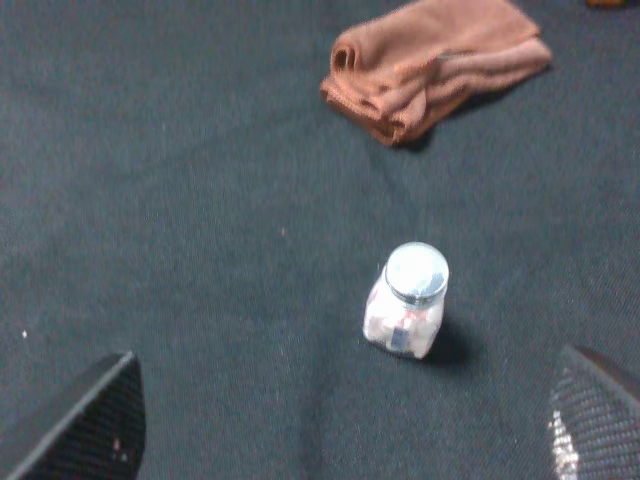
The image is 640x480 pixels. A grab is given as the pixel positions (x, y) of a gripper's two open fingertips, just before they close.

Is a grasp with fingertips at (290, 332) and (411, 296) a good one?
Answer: No

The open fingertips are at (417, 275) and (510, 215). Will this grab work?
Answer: No

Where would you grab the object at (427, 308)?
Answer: [[356, 284], [460, 314]]

